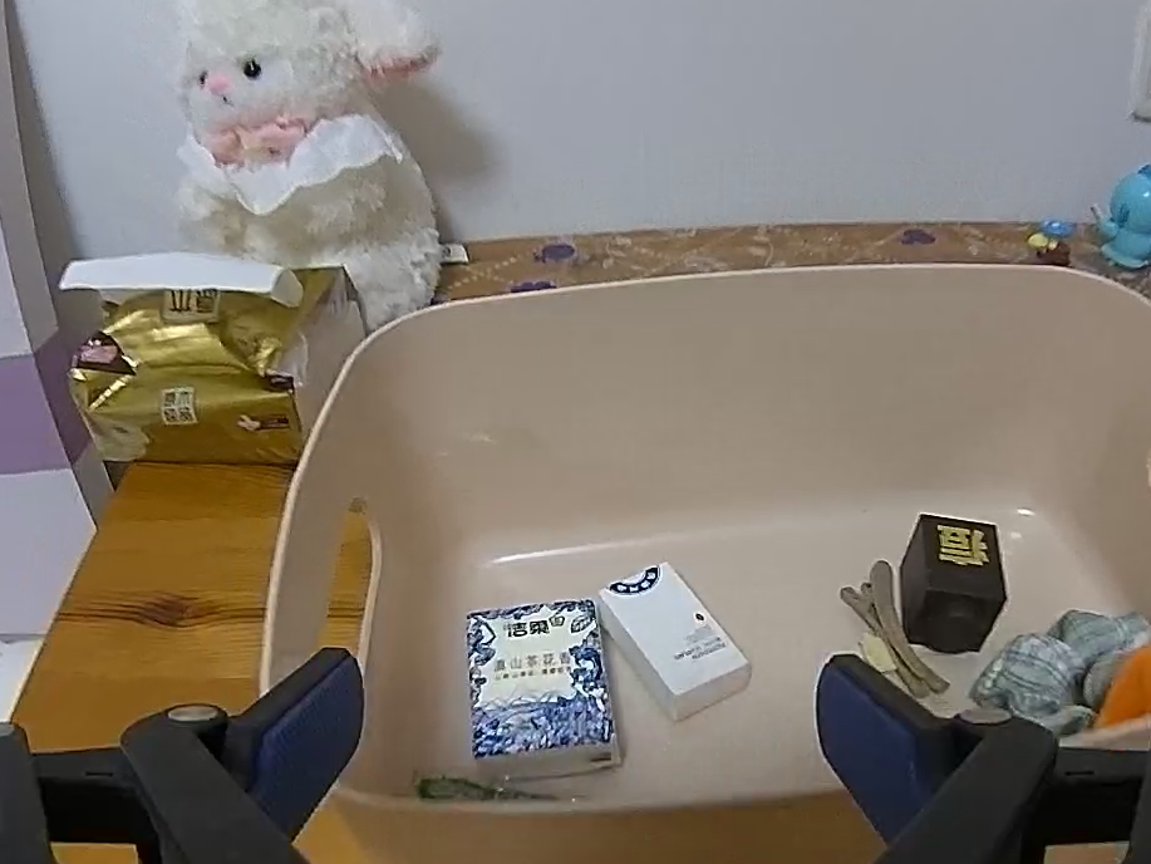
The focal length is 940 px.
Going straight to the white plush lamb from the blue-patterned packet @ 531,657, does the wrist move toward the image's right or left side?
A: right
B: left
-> B
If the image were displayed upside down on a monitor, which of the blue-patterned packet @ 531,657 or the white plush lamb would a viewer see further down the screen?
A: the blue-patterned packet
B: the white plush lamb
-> B
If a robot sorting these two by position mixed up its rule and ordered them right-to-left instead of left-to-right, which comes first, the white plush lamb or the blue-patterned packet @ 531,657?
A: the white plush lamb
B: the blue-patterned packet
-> B
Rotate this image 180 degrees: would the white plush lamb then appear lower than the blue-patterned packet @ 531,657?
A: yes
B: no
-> A
